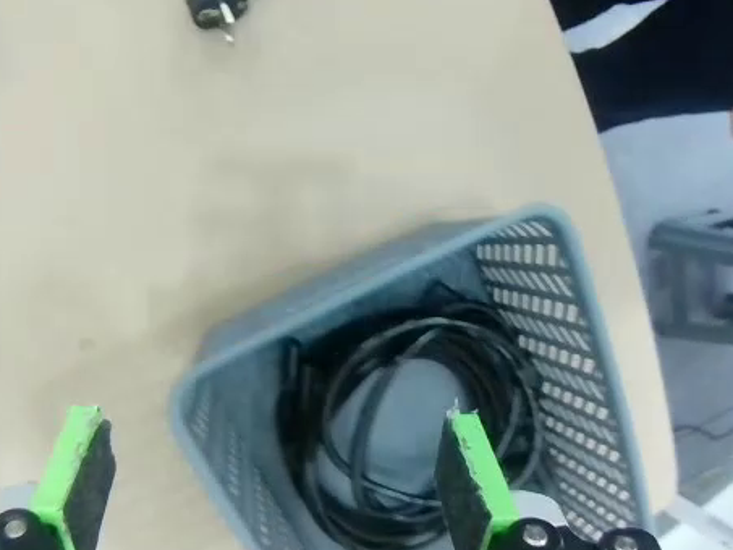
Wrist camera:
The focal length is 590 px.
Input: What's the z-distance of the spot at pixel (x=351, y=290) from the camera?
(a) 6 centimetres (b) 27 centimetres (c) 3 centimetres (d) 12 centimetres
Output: (b)
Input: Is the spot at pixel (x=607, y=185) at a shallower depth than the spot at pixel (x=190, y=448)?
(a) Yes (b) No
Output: (b)
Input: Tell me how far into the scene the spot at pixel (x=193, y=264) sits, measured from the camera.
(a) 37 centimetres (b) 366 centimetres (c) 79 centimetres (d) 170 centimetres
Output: (a)
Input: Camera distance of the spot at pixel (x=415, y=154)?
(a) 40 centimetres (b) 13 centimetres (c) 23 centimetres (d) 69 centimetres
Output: (a)
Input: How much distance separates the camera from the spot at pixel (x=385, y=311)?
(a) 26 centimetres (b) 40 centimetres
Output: (b)
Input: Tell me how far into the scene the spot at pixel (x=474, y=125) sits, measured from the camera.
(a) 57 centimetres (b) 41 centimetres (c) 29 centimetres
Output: (b)
